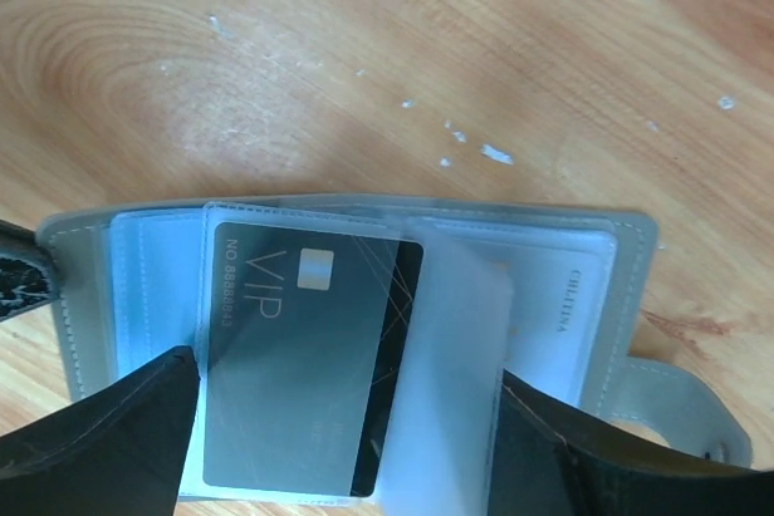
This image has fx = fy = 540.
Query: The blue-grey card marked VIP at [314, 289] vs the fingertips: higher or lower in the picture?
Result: higher
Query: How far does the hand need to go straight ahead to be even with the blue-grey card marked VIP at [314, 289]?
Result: 0.7 centimetres
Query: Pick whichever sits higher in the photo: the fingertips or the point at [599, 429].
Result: the fingertips
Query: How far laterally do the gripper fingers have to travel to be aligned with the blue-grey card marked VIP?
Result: 0.4 centimetres right
